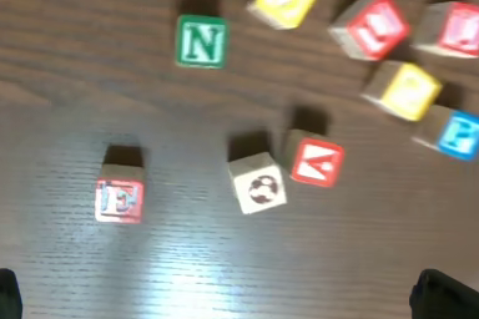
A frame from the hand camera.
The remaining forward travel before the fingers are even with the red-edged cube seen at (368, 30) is 0.190 m.
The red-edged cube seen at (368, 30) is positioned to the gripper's right.
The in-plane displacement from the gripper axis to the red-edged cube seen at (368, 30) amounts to 0.098 m right and 0.028 m up.
